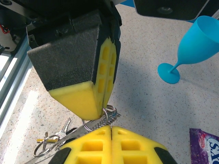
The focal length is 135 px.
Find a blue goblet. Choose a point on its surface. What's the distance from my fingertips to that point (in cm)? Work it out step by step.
Where the fingertips would meet: pixel (112, 133), depth ≈ 9.3 cm
Blue goblet: pixel (191, 44), depth ≈ 28.0 cm
Ahead = object depth - fingertip depth = 28.0 - 9.3 = 18.7 cm
Right of the fingertips ≈ 17.1 cm
Down from the fingertips ≈ -11.7 cm
Straight-line distance = √(ahead² + right² + down²) = √(18.7² + 17.1² + (-11.7)²) = 27.9 cm
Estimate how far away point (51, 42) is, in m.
0.090
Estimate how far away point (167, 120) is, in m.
0.332
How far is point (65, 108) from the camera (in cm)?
29.2
